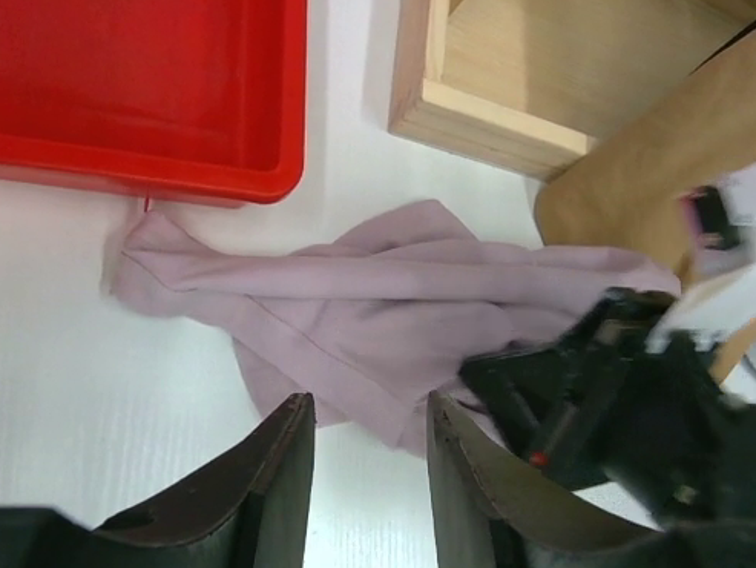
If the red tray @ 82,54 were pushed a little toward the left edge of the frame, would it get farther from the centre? Yes
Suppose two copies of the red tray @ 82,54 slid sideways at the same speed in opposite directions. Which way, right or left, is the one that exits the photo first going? Left
